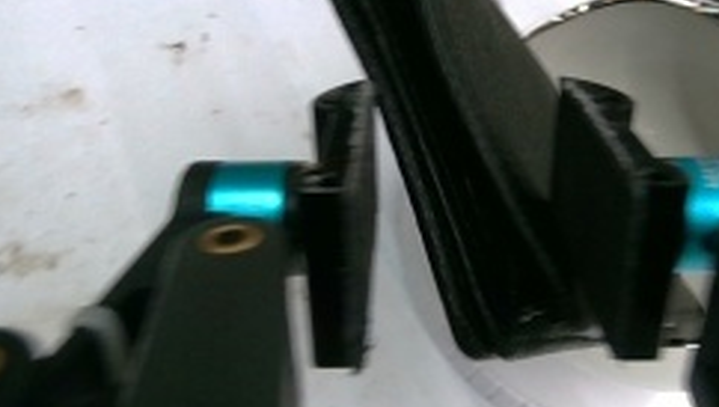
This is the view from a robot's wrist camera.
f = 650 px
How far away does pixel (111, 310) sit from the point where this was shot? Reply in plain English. The depth of pixel (111, 310) is 3.0 inches.
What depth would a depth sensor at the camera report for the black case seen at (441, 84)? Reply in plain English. From the viewpoint of this photo, the black case seen at (441, 84) is 4.9 inches away.
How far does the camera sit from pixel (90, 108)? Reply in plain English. The z-distance from the camera to pixel (90, 108) is 11.0 inches.
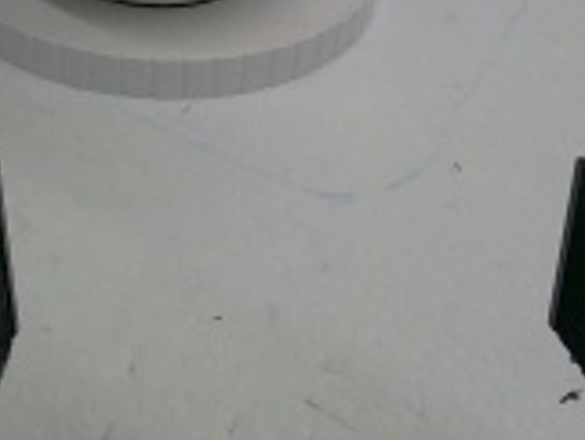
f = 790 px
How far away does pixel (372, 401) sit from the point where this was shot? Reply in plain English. The depth of pixel (372, 401) is 7.4 inches.
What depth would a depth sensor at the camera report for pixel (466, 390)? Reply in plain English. From the viewpoint of this photo, pixel (466, 390) is 7.7 inches away.
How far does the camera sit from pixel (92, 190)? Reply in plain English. The z-distance from the camera to pixel (92, 190) is 8.8 inches.
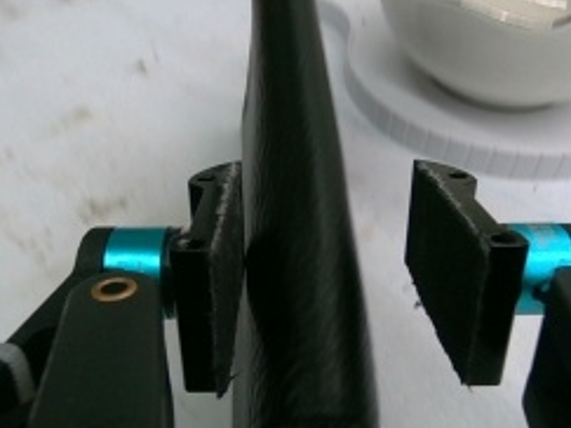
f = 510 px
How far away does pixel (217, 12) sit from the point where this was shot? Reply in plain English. The depth of pixel (217, 12) is 13.8 inches.
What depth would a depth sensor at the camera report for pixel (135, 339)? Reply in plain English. From the viewpoint of this photo, pixel (135, 339) is 2.5 inches away.
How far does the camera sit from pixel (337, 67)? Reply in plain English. The z-distance from the camera to pixel (337, 67) is 11.8 inches.
